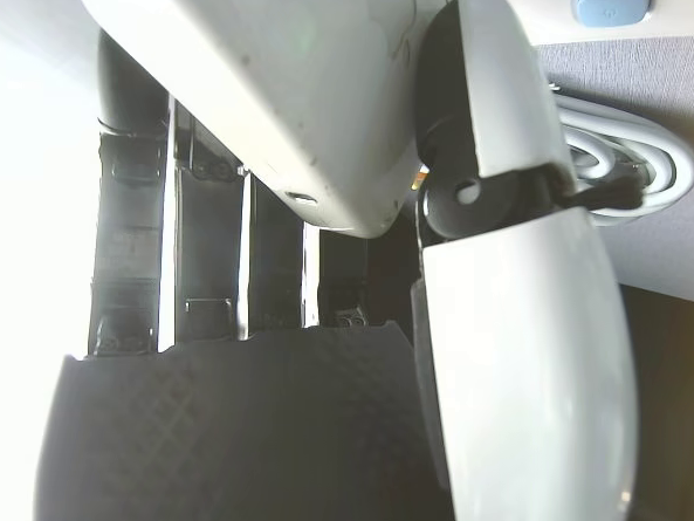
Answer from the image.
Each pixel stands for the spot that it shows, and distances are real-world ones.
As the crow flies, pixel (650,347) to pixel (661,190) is 0.401 m.
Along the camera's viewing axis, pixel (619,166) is 0.201 m out.
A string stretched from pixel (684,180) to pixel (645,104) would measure 0.044 m.
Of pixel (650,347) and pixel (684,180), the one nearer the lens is pixel (684,180).
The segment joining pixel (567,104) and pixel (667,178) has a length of 0.068 m.
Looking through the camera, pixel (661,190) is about 0.196 m away.
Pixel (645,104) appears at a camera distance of 0.187 m.
